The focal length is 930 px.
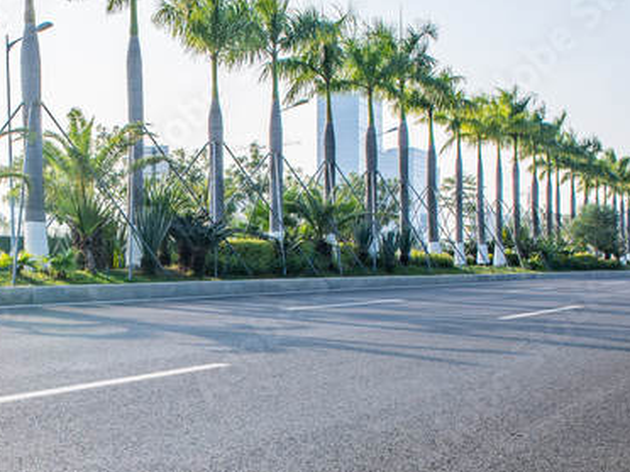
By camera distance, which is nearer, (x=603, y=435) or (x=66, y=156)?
(x=603, y=435)

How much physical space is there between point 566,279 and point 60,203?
2392 centimetres

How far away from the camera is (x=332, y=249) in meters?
33.8

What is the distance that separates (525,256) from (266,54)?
99.0 ft

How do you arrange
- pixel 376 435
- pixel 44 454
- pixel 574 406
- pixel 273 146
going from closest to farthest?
pixel 44 454 → pixel 376 435 → pixel 574 406 → pixel 273 146

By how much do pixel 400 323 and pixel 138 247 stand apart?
1309 centimetres

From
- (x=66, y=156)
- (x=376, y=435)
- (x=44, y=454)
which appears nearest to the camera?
(x=44, y=454)

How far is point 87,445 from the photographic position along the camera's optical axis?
4.72m

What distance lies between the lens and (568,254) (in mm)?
67430

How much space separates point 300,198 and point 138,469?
29.5m

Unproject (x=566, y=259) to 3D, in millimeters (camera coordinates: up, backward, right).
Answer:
(-1830, -65965, 15751)

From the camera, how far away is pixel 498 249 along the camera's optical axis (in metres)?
59.3

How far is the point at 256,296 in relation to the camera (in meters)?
22.0

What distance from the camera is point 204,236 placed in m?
26.8

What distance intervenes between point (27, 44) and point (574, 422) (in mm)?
20847

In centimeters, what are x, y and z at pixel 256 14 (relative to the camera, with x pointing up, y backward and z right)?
(789, -3522, -225)

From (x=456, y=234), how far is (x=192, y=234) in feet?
106

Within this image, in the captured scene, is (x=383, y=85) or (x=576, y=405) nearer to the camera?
(x=576, y=405)

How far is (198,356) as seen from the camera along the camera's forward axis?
28.6ft

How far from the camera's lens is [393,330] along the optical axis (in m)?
12.1

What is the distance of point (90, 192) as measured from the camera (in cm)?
2482

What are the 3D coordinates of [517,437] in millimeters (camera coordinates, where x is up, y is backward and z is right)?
(-1194, -5761, 1158)

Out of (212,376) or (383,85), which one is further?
(383,85)
